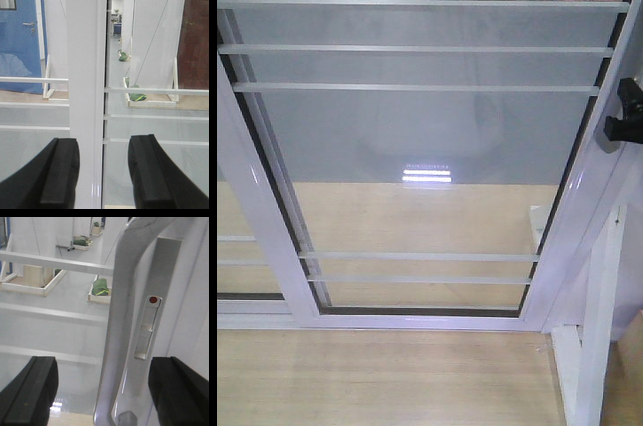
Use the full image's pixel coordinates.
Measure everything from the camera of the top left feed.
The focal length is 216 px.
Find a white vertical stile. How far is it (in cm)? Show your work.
Location: (84, 87)
Opposite edges: (69, 104), (103, 104)
Size in pixels = 103 - 69 = 34 px
Actual size ~ 7.5 cm
Distance from the camera = focal length * actual size / size in pixels = 216 * 7.5 / 34 = 47.6 cm
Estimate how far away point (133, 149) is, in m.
0.10
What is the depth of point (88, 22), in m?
0.42
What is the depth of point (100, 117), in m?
0.50
